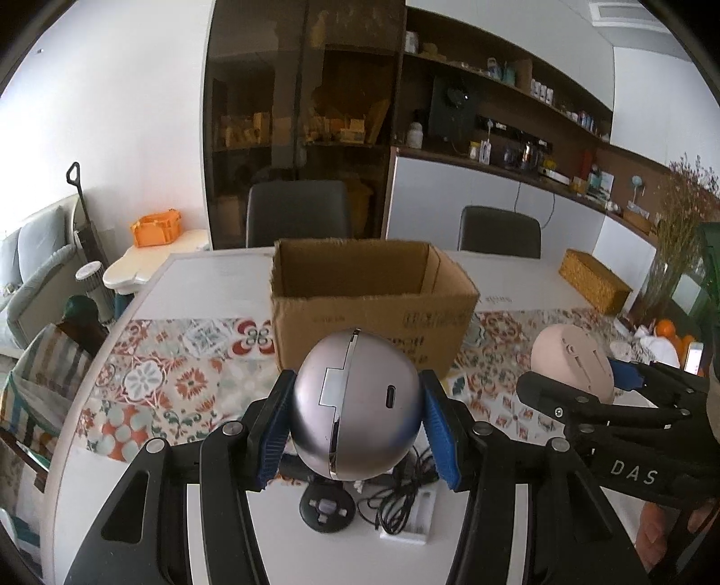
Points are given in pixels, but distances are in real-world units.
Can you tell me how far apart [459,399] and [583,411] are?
0.281 metres

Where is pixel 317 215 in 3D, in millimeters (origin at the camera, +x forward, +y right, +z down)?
(963, -145, -330)

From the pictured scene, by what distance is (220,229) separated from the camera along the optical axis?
119.9cm

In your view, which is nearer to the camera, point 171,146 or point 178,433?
point 178,433

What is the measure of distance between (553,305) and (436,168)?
2.471 ft

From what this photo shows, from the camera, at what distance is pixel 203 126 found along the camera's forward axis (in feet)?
2.843

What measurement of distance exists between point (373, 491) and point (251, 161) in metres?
1.265

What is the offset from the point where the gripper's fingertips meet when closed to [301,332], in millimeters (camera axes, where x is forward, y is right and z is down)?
(141, -55, -9)

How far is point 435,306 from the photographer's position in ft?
0.946

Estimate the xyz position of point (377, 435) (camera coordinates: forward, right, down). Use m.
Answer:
(0.084, 0.007, 0.043)

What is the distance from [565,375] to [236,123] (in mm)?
1349

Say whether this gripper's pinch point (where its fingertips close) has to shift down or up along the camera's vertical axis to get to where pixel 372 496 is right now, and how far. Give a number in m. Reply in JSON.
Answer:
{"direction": "down", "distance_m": 0.156}

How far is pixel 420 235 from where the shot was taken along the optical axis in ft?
3.962

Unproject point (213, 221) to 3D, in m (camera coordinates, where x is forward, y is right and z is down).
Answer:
(1.158, -0.691, -0.408)

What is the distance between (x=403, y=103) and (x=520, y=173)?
2.367ft

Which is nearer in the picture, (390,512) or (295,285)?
(390,512)

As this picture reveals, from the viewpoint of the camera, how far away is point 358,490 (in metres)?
0.242

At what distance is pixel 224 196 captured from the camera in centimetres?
111.9

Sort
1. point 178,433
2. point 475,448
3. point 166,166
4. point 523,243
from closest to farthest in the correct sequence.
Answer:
point 475,448
point 178,433
point 523,243
point 166,166

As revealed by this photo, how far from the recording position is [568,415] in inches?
3.75

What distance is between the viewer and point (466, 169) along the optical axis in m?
1.044

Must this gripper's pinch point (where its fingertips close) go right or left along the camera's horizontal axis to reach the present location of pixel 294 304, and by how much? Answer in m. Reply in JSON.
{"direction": "left", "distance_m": 0.058}

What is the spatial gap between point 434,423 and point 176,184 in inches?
70.19

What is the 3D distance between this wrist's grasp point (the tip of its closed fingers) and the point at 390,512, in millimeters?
188

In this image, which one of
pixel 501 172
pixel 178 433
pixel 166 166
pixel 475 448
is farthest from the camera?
pixel 166 166

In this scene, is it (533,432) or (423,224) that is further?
(423,224)

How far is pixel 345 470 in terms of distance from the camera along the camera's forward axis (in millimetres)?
82
